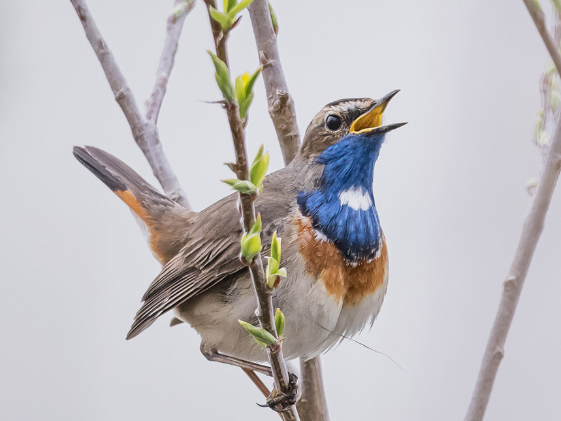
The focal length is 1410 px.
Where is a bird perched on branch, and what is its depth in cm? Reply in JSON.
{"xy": [298, 218], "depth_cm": 49.6}
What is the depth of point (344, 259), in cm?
49.3
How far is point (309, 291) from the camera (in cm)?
48.0
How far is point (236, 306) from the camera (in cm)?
49.6
